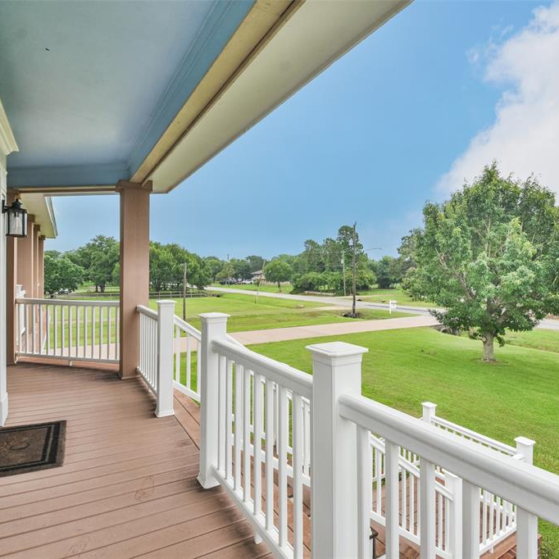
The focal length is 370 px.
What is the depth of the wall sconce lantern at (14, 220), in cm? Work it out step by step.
Edge pixels: (15, 198), (20, 237)
True size ≈ 39.7 cm
Size in the image = √((20 - 15)² + (237 - 198)²) = 39 px
Depth = focal length · true size / size in the image = 370 · 39.7 / 39 = 376.6 cm
